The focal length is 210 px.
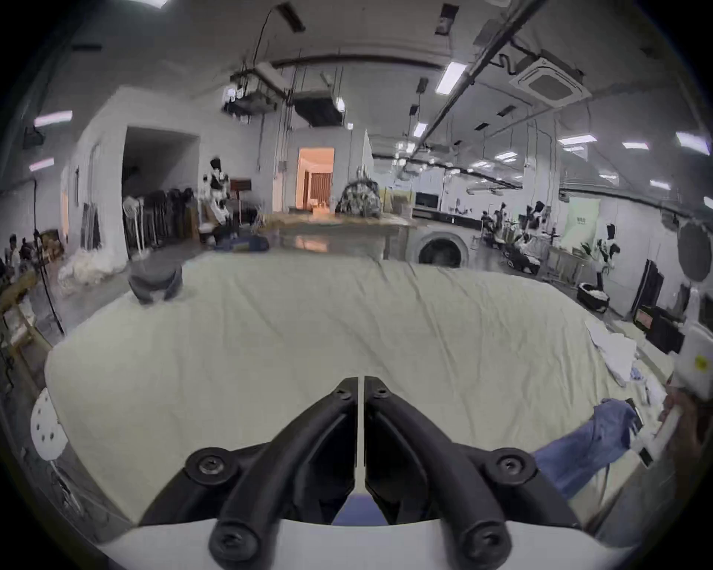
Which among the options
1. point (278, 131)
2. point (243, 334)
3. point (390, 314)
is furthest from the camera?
point (278, 131)

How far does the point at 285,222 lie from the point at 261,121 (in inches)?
244.08

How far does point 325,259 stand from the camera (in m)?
0.913

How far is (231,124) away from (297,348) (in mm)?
6285

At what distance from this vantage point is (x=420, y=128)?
18.208 feet

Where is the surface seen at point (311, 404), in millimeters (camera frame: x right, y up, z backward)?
(-69, -178, -281)

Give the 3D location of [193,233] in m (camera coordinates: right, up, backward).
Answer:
(-3.534, 1.139, -3.612)

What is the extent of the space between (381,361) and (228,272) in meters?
0.589

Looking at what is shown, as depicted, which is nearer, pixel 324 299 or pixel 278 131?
pixel 324 299

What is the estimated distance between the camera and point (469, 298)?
0.686 meters

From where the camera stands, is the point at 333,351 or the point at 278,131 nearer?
the point at 333,351

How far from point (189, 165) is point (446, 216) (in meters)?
5.182

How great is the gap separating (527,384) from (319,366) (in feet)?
1.449

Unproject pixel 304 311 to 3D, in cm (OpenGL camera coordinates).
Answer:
(-12.8, -6.3, -50.5)

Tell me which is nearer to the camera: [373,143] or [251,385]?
[251,385]

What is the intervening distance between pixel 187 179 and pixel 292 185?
320.4 cm

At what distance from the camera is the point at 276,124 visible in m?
4.551

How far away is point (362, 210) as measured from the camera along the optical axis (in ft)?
4.204

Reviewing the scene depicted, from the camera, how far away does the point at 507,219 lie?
545.3 centimetres

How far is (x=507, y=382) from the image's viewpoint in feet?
1.109

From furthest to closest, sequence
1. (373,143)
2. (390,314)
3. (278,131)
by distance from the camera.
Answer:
(373,143), (278,131), (390,314)

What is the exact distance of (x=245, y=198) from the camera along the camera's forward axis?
4685 millimetres

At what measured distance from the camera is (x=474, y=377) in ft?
1.170
